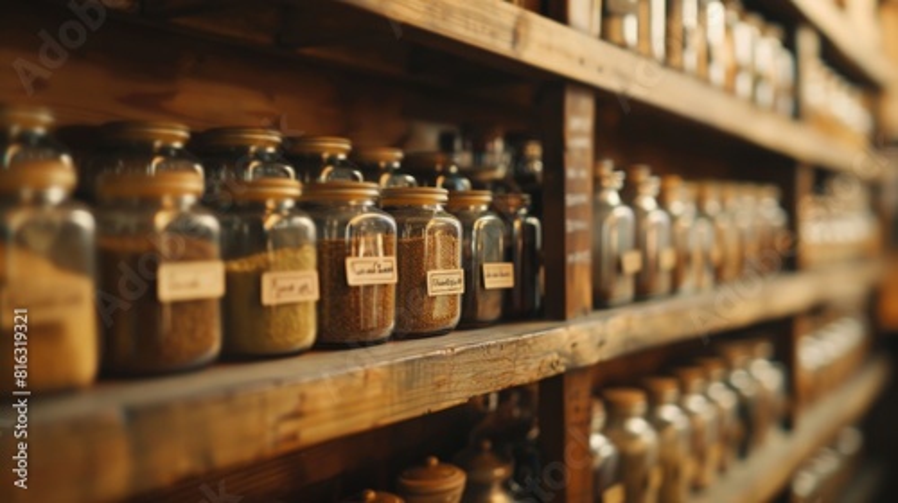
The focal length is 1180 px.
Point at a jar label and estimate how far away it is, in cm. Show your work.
Position in the image: (191, 281)
Opposite edges: (158, 284), (223, 277)
Apparent size = √((223 − 158)² + (284 − 277)²) = 65 px
True size ≈ 4.5 cm
Depth = focal length × true size / apparent size = 1180 × 4.5 / 65 = 81.7 cm
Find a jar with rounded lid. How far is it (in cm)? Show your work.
Position in the image: (158, 272)
Opposite edges: (151, 173), (164, 372)
Apparent size = √((164 − 151)² + (372 − 173)²) = 199 px
True size ≈ 13.6 cm
Depth = focal length × true size / apparent size = 1180 × 13.6 / 199 = 80.6 cm
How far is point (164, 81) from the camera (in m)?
1.050
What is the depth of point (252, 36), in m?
1.097
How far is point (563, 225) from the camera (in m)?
1.205
